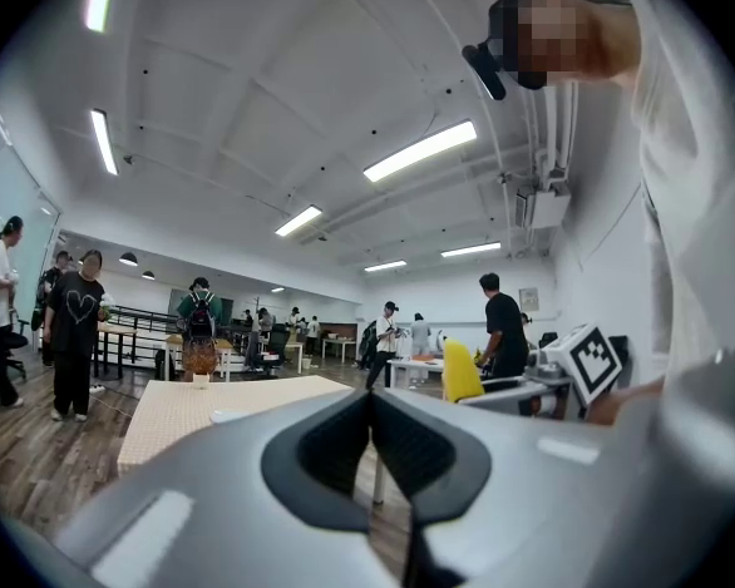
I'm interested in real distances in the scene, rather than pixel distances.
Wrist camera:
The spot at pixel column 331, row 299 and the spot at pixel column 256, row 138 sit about 15 ft from each other.
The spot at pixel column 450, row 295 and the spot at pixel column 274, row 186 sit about 15 ft from each other.
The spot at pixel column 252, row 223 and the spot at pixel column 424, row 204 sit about 12 ft from each other.
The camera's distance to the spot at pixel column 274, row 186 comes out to 10 ft.
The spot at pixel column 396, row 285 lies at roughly 18 ft from the camera.
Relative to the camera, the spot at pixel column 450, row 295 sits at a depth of 16 ft.
